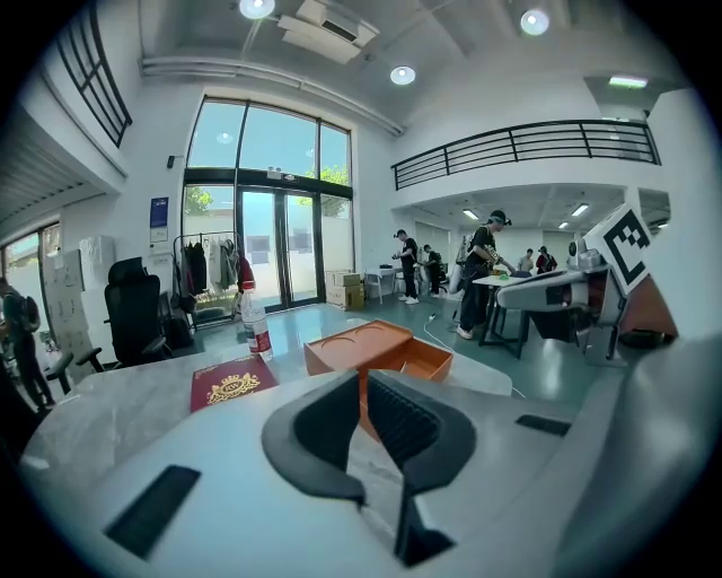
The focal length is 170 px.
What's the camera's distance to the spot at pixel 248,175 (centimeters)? 242.4 centimeters
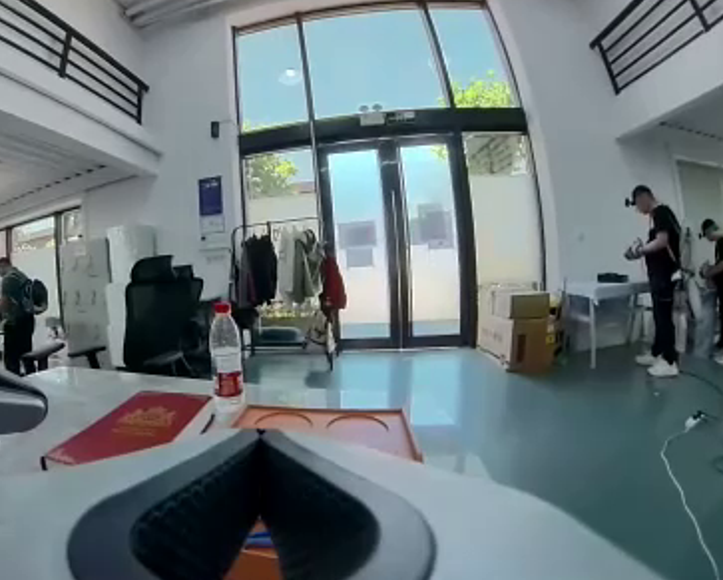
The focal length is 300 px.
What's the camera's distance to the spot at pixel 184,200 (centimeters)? 301.8 centimeters
